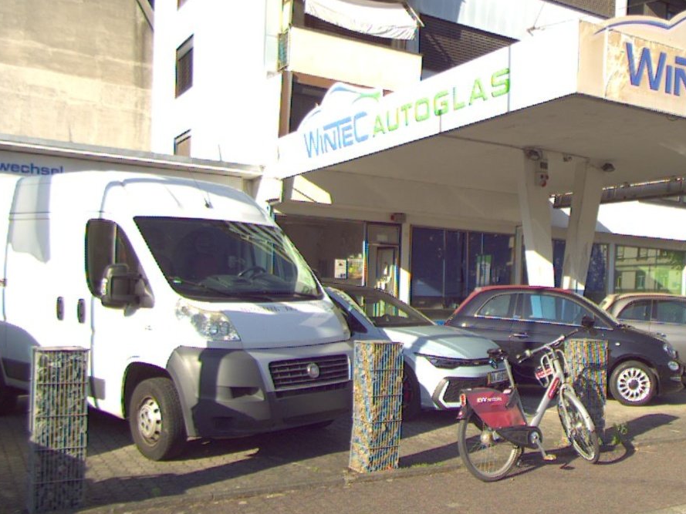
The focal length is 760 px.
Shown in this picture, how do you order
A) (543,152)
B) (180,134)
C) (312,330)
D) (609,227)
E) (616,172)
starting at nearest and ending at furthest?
(312,330) < (543,152) < (616,172) < (609,227) < (180,134)

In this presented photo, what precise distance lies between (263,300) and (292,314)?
28cm

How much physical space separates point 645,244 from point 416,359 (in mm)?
17986

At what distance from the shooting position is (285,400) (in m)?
6.32

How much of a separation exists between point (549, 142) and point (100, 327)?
9434mm

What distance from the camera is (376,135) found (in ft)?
41.1

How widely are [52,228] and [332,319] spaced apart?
2.72 metres

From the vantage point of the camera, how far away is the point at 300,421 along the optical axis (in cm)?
675

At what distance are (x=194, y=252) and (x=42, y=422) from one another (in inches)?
140

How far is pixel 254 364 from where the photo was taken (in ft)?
20.5

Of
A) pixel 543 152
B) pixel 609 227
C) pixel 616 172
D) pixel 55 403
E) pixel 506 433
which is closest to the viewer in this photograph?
pixel 55 403

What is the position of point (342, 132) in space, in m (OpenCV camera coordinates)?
(0.01, -2.11, 13.71)

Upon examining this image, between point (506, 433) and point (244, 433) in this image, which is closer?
point (506, 433)

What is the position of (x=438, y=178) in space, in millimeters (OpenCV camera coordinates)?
(2395, -1877, 18893)

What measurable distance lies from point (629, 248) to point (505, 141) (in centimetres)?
1149

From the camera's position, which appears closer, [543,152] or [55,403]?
[55,403]

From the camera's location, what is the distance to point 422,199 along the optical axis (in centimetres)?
1885

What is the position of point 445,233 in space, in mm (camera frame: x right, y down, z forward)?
(2748, -617, 20082)

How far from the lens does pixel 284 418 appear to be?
6.38m

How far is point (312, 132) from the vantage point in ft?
47.7

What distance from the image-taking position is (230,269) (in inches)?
334

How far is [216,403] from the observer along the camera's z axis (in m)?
6.00

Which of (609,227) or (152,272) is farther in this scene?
(609,227)
